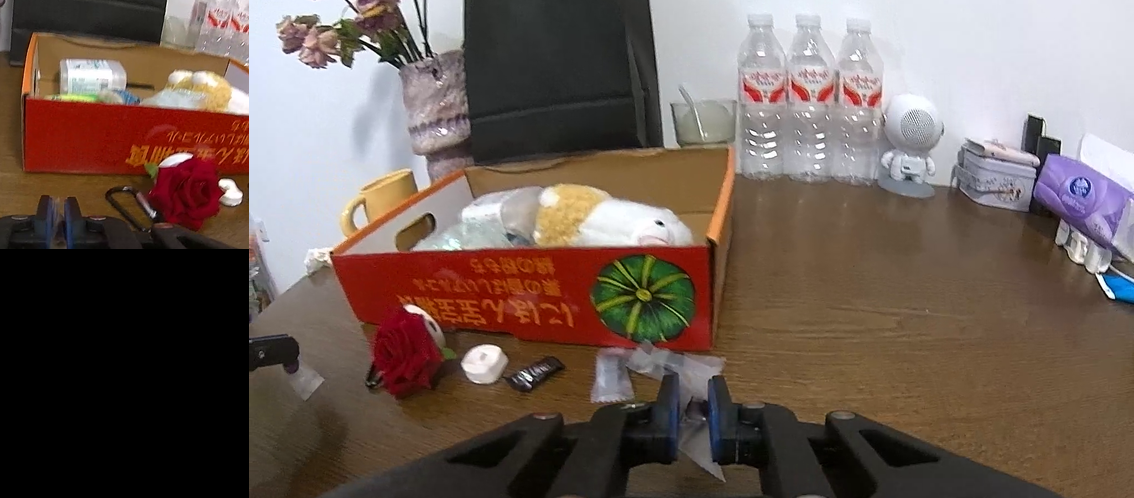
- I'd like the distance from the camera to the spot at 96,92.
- ~38 centimeters
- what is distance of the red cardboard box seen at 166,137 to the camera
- ~25 centimeters
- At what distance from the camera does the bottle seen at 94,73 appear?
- ~37 centimeters
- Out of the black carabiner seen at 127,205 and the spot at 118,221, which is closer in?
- the spot at 118,221
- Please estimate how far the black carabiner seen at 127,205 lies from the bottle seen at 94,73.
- ~19 centimeters
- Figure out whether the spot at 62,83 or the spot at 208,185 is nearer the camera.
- the spot at 208,185
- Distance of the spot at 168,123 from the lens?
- ~25 centimeters
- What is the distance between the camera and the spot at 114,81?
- ~38 centimeters
